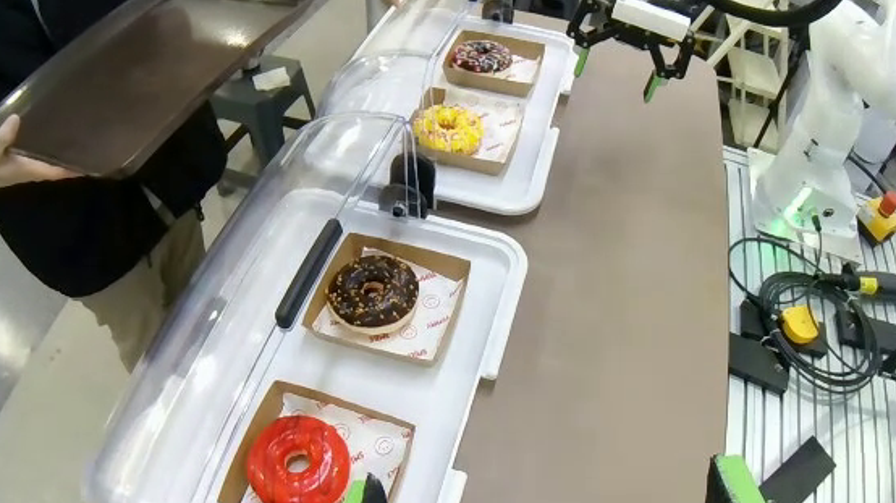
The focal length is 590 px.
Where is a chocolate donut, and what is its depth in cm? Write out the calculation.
Location: (372, 293)
Opposite edges: (327, 293), (418, 293)
Size in pixels = 418 − 327 = 91 px
Real size ≈ 9.4 cm
Distance from the camera = focal length × real size / size in pixels = 590 × 9.4 / 91 = 60.9 cm
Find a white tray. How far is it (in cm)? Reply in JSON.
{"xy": [429, 398], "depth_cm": 55.4}
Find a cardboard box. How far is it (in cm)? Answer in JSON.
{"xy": [523, 47], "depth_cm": 90.9}
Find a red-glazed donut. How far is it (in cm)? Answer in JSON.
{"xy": [293, 492], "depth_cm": 45.4}
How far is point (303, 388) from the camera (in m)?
0.528
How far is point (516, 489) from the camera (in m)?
0.518
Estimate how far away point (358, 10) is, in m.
2.615
